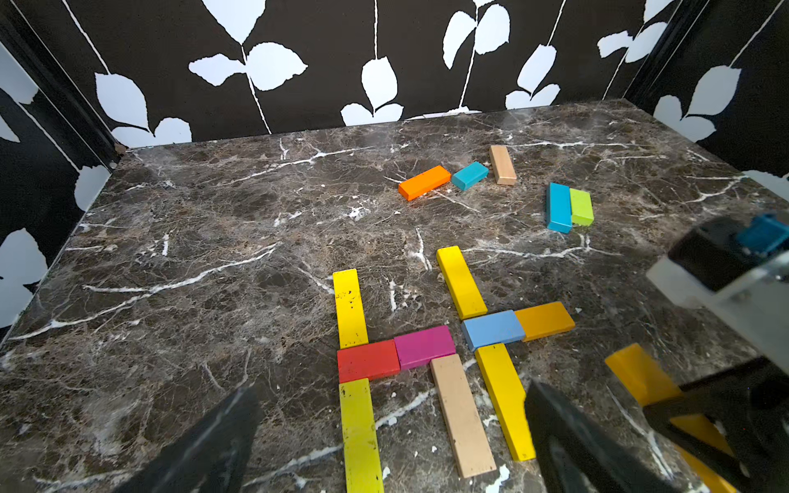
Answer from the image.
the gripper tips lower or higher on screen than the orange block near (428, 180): Lower
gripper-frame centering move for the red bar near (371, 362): 16 mm to the left; 138 mm down
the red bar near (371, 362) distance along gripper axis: 131 mm
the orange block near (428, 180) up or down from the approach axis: Down
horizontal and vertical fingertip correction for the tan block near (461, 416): 66 mm to the right; 157 mm down
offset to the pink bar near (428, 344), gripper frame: 43 mm to the right; 133 mm down; 147 mm forward
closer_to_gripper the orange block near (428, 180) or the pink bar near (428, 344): The pink bar
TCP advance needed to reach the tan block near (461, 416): 91 mm
